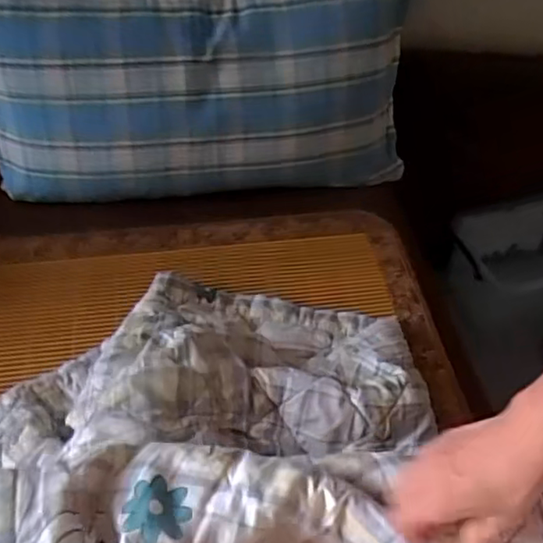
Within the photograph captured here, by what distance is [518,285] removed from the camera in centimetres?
116.5

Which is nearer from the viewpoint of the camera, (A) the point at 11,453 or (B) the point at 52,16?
(A) the point at 11,453

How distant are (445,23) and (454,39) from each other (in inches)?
2.21

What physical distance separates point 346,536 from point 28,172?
681 mm

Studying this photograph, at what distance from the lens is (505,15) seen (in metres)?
1.11

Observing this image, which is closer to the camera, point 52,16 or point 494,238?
point 52,16

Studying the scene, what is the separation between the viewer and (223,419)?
27.83 inches

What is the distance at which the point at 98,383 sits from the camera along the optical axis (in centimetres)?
71.9

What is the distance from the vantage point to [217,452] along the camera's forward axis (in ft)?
1.83

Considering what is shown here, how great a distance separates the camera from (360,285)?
0.94m

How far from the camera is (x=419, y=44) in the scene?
43.11 inches

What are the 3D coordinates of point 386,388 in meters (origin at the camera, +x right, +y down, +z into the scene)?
(0.137, 0.140, 0.744)

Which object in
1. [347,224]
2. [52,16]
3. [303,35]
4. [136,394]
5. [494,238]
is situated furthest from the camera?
[494,238]

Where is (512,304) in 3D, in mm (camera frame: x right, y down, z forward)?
(440, 60, 1136)

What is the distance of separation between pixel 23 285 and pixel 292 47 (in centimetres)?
51.9

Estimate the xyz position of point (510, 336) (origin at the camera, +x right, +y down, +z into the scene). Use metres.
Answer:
(0.444, 0.120, 1.158)

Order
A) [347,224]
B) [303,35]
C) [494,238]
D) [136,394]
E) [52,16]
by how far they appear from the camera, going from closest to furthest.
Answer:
1. [136,394]
2. [52,16]
3. [303,35]
4. [347,224]
5. [494,238]

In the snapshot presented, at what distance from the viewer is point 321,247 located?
975 millimetres

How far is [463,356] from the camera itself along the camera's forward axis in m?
1.15

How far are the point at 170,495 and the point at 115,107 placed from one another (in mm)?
556

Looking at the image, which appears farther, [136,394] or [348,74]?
[348,74]

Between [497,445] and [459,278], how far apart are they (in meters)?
0.79

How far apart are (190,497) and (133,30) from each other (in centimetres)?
59.7
